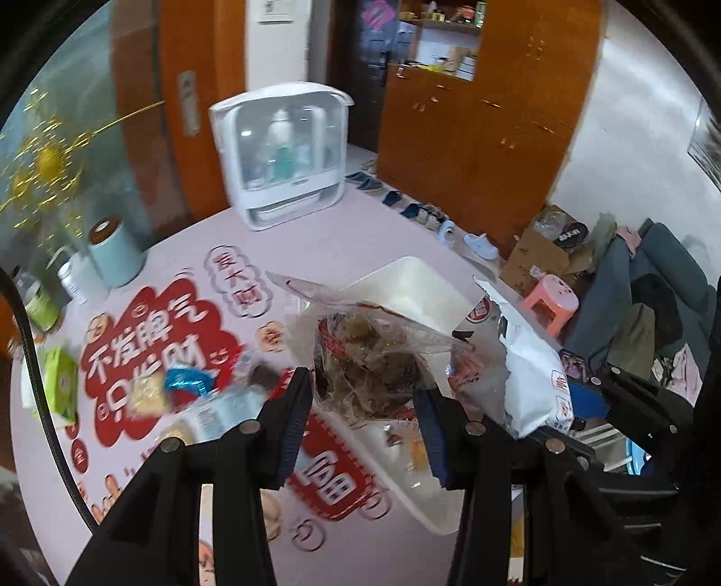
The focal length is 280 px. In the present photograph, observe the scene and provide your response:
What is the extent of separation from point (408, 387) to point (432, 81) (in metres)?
2.041

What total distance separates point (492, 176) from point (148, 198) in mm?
1778

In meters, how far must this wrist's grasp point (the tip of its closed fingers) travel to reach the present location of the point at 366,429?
0.244

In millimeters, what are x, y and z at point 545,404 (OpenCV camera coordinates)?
(66, 35, 78)

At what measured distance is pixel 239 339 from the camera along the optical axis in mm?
408

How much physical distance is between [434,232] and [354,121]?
183.2 cm

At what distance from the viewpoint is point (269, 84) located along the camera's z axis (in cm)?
46.6

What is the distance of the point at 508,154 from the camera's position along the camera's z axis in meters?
1.318

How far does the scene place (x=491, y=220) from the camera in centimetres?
166.5

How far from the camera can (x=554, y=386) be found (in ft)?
0.271

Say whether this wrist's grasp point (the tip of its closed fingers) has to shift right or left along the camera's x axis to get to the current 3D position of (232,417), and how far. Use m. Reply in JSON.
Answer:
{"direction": "left", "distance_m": 0.160}

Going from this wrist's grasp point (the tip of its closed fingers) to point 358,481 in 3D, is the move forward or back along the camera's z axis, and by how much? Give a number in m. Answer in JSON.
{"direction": "forward", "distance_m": 0.167}

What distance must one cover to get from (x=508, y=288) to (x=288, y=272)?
153.3 cm

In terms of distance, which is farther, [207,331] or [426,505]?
[207,331]

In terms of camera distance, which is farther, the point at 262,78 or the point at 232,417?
the point at 262,78

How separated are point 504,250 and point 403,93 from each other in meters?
1.363

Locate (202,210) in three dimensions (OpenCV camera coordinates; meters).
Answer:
(-0.403, -0.246, 0.605)

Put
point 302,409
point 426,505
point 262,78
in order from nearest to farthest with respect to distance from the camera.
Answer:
1. point 302,409
2. point 426,505
3. point 262,78

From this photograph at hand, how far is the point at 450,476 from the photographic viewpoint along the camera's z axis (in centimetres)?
6.3

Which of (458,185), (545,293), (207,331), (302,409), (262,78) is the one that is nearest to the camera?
(302,409)

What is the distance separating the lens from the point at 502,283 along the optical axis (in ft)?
5.267

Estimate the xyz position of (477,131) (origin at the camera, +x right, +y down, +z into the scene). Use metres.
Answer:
(0.748, -1.094, 1.379)

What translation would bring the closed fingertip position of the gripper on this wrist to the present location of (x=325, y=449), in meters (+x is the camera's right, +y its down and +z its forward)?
(-0.043, 0.149, 0.190)

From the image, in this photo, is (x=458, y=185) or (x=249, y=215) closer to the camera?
(x=249, y=215)

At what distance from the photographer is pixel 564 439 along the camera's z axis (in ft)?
0.241

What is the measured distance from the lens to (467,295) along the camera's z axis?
50.5 cm

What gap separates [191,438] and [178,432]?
0.019m
